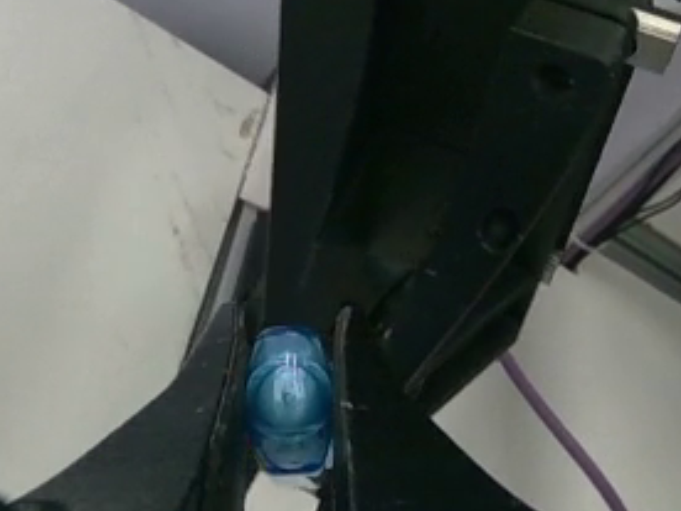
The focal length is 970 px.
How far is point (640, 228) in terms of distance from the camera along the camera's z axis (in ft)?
3.33

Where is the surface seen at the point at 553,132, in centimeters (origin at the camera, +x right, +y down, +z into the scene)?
(4.1, -2.4, 18.2)

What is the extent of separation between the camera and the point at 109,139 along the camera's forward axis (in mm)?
642

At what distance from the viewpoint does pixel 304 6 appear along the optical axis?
19.3cm

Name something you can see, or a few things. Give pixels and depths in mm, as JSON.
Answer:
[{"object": "marker", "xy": [289, 406], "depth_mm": 130}]

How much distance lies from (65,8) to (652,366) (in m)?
0.58

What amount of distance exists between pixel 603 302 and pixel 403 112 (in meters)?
0.71

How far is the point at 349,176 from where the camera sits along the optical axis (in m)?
0.21

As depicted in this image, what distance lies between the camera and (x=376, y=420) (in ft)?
0.32

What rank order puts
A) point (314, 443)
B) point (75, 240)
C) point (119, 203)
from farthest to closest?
point (119, 203), point (75, 240), point (314, 443)

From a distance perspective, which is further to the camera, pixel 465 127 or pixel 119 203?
pixel 119 203

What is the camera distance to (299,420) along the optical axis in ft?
0.43

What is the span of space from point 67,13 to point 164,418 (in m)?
0.66

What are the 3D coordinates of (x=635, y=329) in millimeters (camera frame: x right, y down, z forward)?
(267, 67, 875)

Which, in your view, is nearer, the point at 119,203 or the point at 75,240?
the point at 75,240

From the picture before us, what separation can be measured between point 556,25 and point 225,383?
10.1 cm

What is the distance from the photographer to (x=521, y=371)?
0.73 m

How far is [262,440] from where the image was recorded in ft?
0.43
